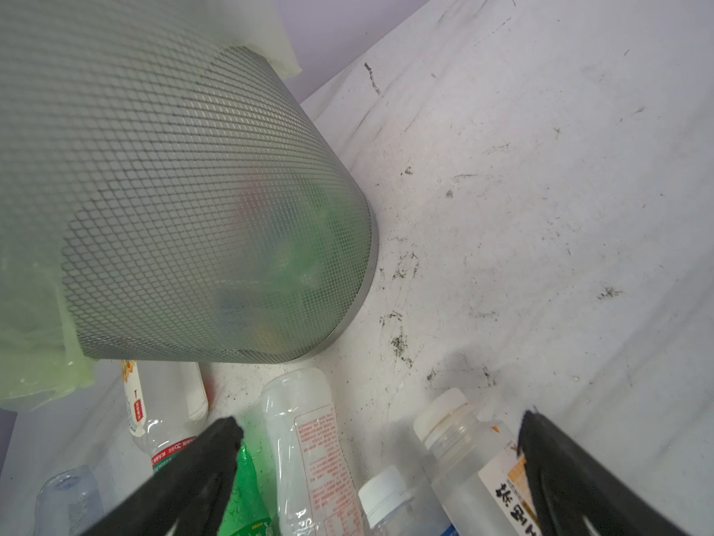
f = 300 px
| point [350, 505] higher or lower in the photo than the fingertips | lower |
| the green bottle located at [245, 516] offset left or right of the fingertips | left: 0.10 m |
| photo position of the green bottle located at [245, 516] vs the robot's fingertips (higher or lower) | lower |
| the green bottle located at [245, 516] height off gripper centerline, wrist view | down: 0.18 m |
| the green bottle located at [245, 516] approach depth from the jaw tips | 0.06 m |
